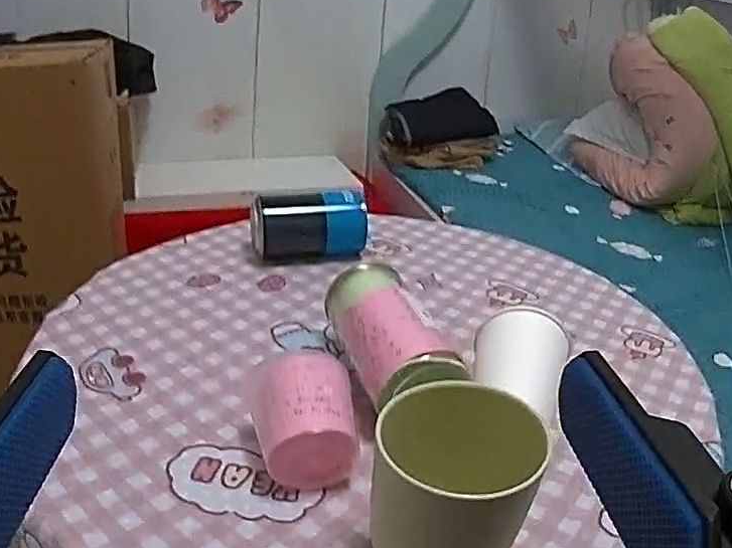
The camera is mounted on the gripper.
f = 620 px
Q1. In a depth visualization where nearer surfaces are drawn brighter, which would appear darker, the dark blue can near (308, 223) or the pink can near (388, 334)?
A1. The dark blue can.

Q2. Which fits the blank to make this false, farther from or closer to: 'the white paper cup near (521, 356) is ___ the camera than the dark blue can near (308, 223)'?
A2. Farther from.

Q3. Which half, top or bottom, does the white paper cup near (521, 356) occupy after the frame is given a three-quarter turn anticlockwise?
A3. Bottom.

Q4. Which way should the camera pan to push the white paper cup near (521, 356) further from the centre of the view, right or left?
A4. Left.

